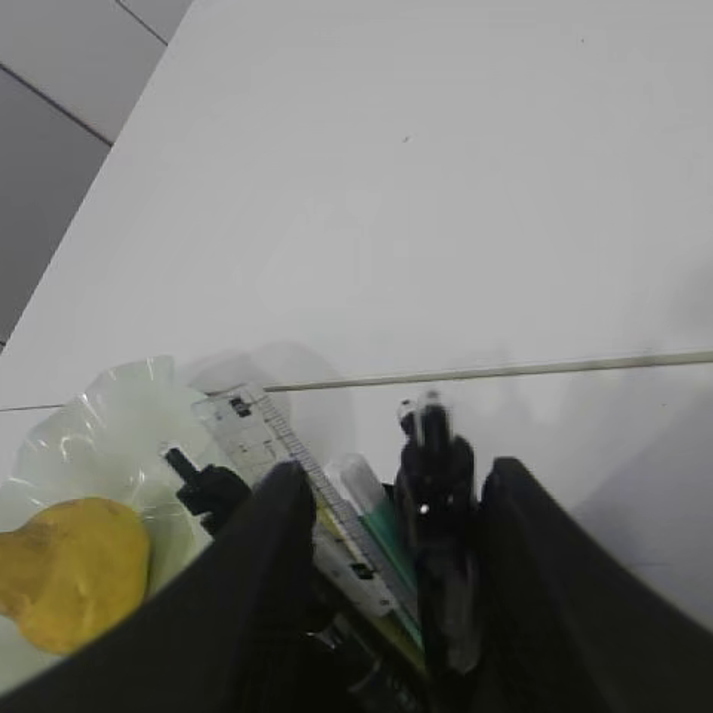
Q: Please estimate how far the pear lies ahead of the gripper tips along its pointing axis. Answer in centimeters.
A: Around 17.1 centimetres to go.
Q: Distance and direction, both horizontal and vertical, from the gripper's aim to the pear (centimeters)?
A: 15.0 centimetres left and 17.5 centimetres down.
